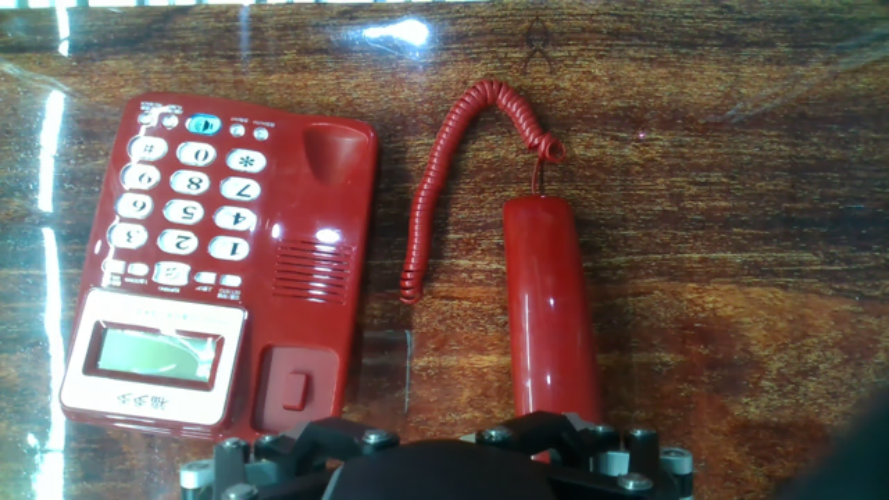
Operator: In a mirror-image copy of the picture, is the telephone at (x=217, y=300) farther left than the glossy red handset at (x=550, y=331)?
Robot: no
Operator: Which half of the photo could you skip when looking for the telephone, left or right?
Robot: right
